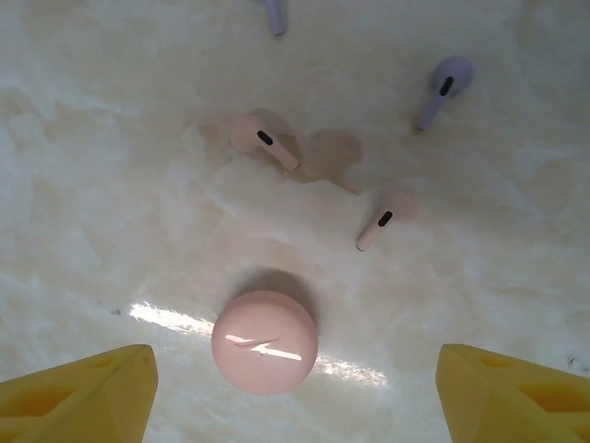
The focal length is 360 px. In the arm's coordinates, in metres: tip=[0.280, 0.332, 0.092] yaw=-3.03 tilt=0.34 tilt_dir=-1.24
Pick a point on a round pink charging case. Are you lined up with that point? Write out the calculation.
Round pink charging case: pixel (265, 342)
Where the gripper would land: (308, 277)
Gap right in the picture ≈ -0.019 m
Gap up in the picture ≈ -0.025 m
Picture right, in the arm's axes = (cos(yaw), sin(yaw)) = (cos(-3.03), sin(-3.03)) = (-0.994, -0.111)
Picture up, in the arm's axes = (-sin(yaw), cos(yaw)) = (0.111, -0.994)
Move = gap right × picture right + gap up × picture up = -0.019 × (-0.994, -0.111) + (-0.025) × (0.111, -0.994) = (0.016, 0.027) m
New position = tip + move = (0.280, 0.332) + (0.016, 0.027) = (0.296, 0.359) m
Length of the move = √(0.016² + 0.027²) = 0.031 m
Lined up (within 0.02 m)? 0.031 ≥ 0.02, so no
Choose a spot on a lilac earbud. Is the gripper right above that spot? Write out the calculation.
Lilac earbud: pixel (442, 88)
Where the gripper would land: (308, 277)
Gap right in the picture ≈ 0.056 m
Gap up in the picture ≈ 0.083 m
Picture right, in the arm's axes = (cos(yaw), sin(yaw)) = (cos(-3.03), sin(-3.03)) = (-0.994, -0.111)
Picture up, in the arm's axes = (-sin(yaw), cos(yaw)) = (0.111, -0.994)
Move = gap right × picture right + gap up × picture up = 0.056 × (-0.994, -0.111) + 0.083 × (0.111, -0.994) = (-0.046, -0.089) m
New position = tip + move = (0.280, 0.332) + (-0.046, -0.089) = (0.234, 0.243) m
Length of the move = √((-0.046)² + (-0.089)²) = 0.100 m
Lined up (within 0.02 m)? 0.100 ≥ 0.02, so no
